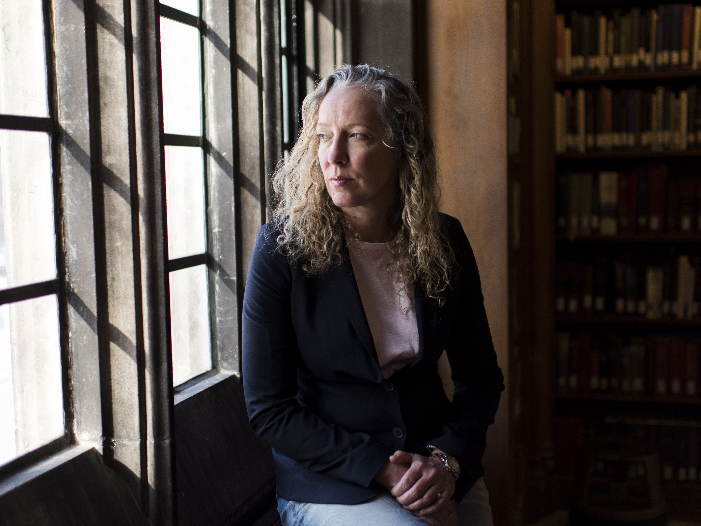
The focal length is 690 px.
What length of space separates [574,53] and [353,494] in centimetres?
279

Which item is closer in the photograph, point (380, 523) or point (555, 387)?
point (380, 523)

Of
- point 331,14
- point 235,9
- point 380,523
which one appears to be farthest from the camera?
point 331,14

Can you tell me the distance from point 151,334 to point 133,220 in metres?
0.23

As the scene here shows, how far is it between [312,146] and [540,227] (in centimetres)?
210

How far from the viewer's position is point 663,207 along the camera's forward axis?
3.35 meters

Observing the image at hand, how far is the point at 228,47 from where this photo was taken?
178 centimetres

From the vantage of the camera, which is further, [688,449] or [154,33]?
[688,449]

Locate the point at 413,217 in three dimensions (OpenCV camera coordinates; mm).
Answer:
(137, -101, 1502)

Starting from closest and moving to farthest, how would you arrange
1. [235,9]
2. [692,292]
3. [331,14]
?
1. [235,9]
2. [331,14]
3. [692,292]

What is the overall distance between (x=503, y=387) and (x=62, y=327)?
0.97 metres

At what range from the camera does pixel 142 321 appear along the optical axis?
1.39 m

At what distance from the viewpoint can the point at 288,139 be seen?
2133 millimetres

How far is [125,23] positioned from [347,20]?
111 cm

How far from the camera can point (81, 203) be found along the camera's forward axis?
4.41 ft

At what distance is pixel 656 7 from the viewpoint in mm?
3397

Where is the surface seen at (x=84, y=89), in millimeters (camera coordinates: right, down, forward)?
(-509, -332, 1321)

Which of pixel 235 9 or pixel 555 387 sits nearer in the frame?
pixel 235 9

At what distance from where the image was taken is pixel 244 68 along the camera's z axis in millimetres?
1870

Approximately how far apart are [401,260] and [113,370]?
634 mm

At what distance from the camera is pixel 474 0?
2.31 m

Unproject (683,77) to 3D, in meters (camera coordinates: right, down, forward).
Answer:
(1.65, -0.92, 3.34)

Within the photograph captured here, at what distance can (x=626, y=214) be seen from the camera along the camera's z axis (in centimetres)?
341
